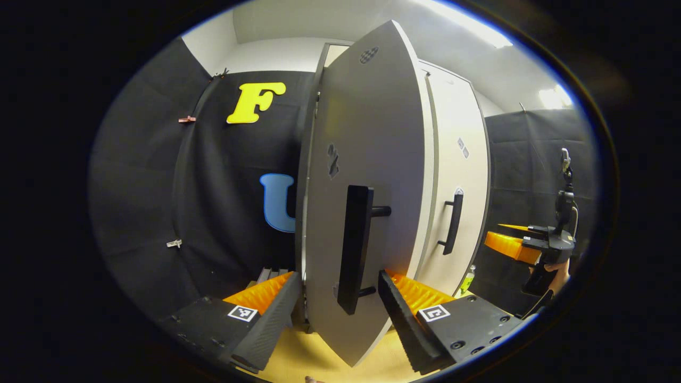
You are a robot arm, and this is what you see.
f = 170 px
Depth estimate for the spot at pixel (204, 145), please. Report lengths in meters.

approximately 0.641 m

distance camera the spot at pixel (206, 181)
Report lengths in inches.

approximately 26.2 in

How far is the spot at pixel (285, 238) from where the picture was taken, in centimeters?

approximately 83.8 cm

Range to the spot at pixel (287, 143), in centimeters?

approximately 81.6 cm

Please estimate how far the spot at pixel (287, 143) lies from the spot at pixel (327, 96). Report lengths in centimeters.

approximately 57.1 cm

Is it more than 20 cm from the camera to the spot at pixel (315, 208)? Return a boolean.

true

